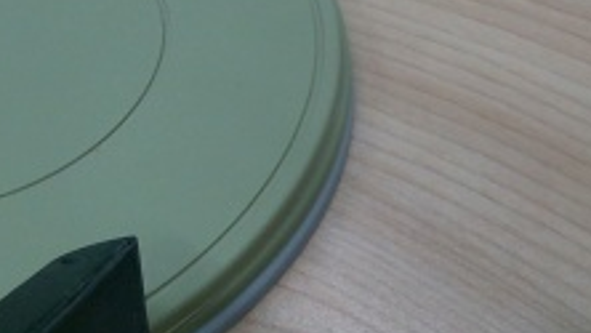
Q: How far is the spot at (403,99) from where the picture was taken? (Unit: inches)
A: 5.5 inches
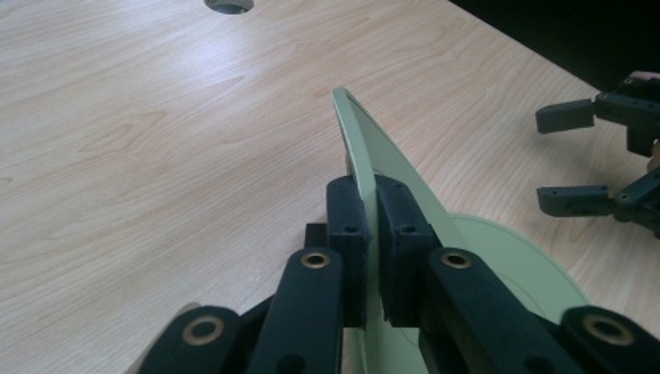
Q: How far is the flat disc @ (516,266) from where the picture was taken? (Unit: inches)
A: 9.0 inches
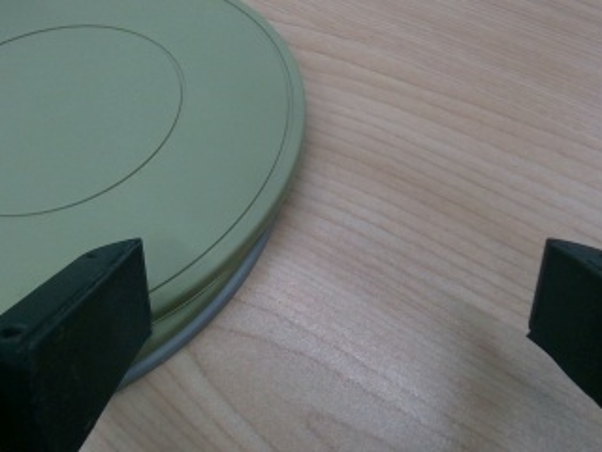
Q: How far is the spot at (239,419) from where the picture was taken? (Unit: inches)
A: 3.8 inches
